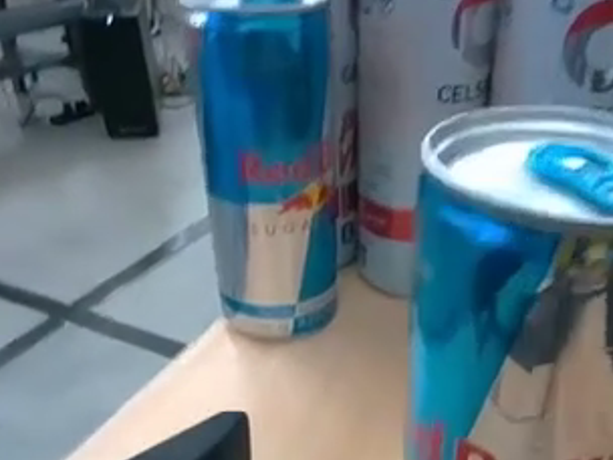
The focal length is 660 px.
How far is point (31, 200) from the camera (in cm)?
258.0
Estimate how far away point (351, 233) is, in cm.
32.2
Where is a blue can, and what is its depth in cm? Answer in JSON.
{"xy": [263, 27], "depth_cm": 21.5}
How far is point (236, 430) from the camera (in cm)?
10.3
